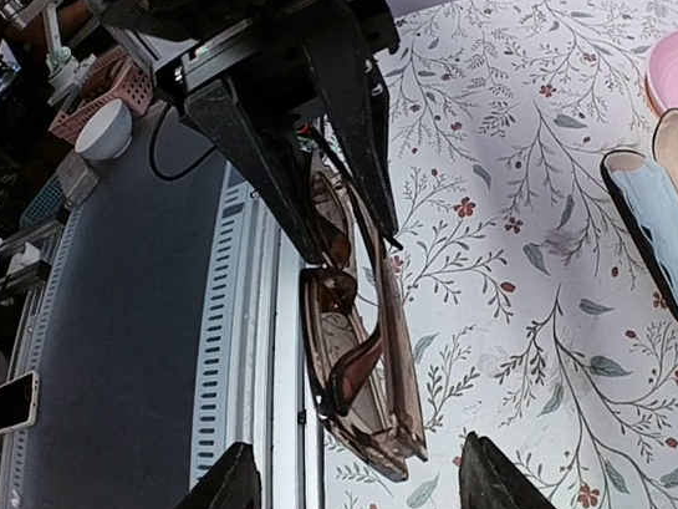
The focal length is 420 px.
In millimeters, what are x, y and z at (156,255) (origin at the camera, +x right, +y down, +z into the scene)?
(-223, 2, 486)

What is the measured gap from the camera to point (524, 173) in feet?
1.114

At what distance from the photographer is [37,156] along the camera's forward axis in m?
2.649

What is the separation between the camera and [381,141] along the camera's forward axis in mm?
171

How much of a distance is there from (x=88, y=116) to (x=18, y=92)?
293.9cm

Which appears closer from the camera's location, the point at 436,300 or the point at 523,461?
the point at 523,461

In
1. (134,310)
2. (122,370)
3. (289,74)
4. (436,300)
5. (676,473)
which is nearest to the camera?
(289,74)

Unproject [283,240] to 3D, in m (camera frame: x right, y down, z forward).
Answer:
(-0.055, -0.013, 0.413)

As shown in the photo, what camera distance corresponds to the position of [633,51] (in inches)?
13.69

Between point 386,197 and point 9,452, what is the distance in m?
0.671

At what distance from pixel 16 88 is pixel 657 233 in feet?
12.425

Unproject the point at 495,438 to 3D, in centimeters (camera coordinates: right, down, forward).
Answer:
(10.4, 12.5, 25.5)

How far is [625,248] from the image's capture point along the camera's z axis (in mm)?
273

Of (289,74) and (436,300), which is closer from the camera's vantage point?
(289,74)

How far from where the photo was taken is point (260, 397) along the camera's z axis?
34.1 cm

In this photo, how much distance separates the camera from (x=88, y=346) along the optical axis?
46.9cm

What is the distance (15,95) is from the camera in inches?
98.97

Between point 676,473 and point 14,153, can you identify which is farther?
point 14,153

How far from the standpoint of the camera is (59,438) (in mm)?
420

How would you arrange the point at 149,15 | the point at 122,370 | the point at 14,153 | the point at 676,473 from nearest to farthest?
the point at 149,15
the point at 676,473
the point at 122,370
the point at 14,153

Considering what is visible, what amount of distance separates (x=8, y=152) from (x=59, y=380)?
318.6cm

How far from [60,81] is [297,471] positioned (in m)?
1.245

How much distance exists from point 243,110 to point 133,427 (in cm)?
37.4
